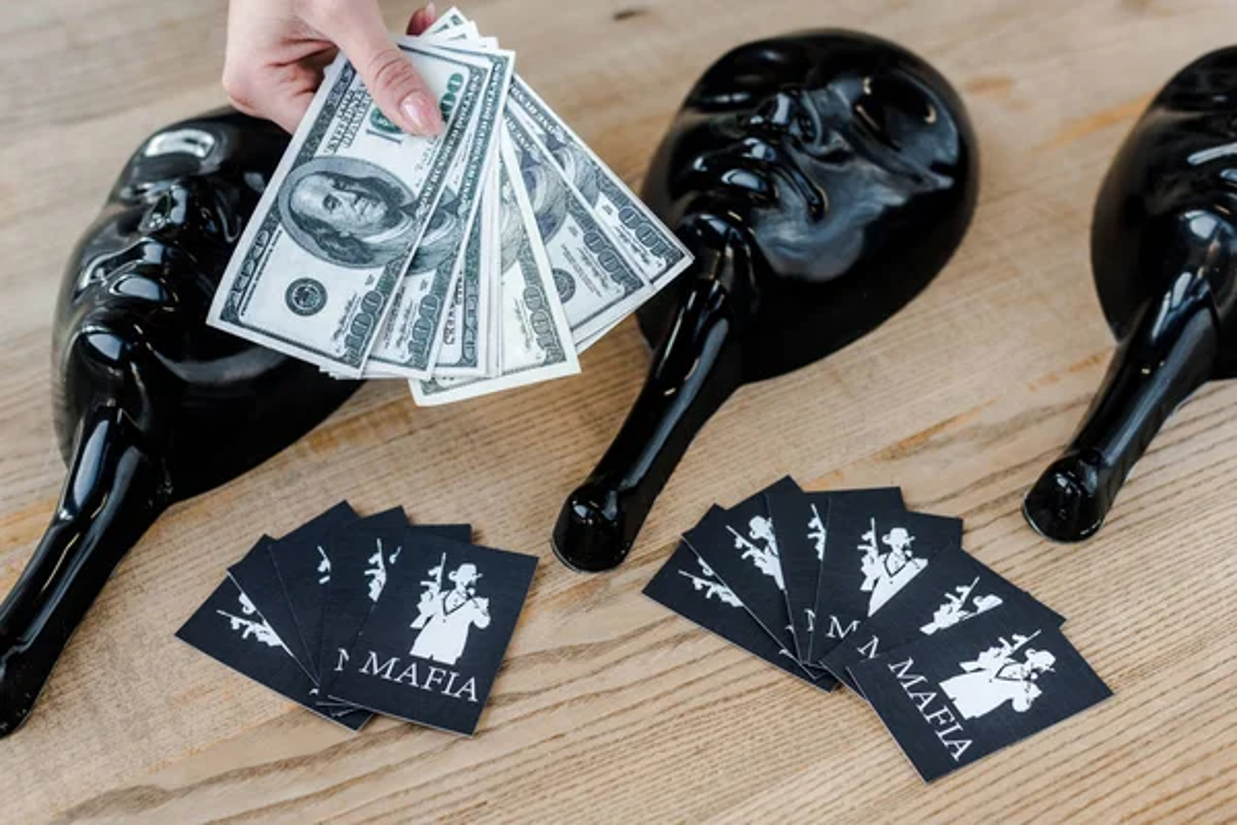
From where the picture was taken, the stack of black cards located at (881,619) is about 33 inches away.
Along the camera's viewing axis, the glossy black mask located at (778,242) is 36 inches out.
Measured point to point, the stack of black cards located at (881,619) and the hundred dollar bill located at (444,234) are 10 inches apart.
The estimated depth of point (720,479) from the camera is 36 inches.
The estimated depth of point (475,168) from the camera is 36 inches.
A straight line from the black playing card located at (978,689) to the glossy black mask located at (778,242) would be 9 inches long.
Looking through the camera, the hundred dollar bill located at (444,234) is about 36 inches away.
